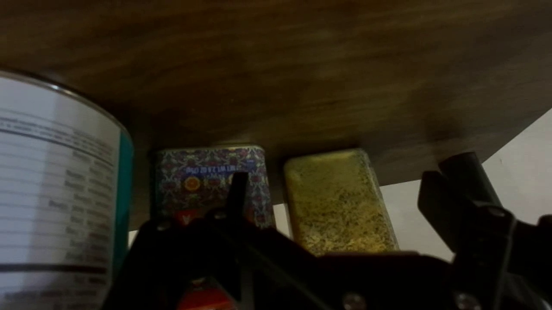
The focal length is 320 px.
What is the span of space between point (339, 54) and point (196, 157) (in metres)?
0.089

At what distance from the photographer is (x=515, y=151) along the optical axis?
41.7 centimetres

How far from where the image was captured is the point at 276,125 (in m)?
0.167

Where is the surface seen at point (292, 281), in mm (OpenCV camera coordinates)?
(4, 31, 78)

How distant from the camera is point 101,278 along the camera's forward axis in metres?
0.104

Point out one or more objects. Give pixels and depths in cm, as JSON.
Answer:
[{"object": "yellow container", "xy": [338, 206], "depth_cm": 18.4}, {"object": "patterned tin", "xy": [194, 167], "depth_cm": 16.4}, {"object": "shelf", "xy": [301, 77], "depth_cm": 13.7}]

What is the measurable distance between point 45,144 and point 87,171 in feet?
0.050

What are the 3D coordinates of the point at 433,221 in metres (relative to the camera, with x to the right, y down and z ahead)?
(0.073, 0.031, 0.148)

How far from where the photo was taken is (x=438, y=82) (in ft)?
0.520

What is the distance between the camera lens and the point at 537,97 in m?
0.189

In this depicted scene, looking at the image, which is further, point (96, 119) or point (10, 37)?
point (96, 119)

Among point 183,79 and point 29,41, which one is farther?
point 183,79

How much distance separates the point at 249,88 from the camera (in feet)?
0.451

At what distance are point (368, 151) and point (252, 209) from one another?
3.90 inches

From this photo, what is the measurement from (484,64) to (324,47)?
86 millimetres

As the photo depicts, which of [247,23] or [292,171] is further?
[292,171]

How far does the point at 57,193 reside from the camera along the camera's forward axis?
0.333 ft

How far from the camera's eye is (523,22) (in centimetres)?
13.1
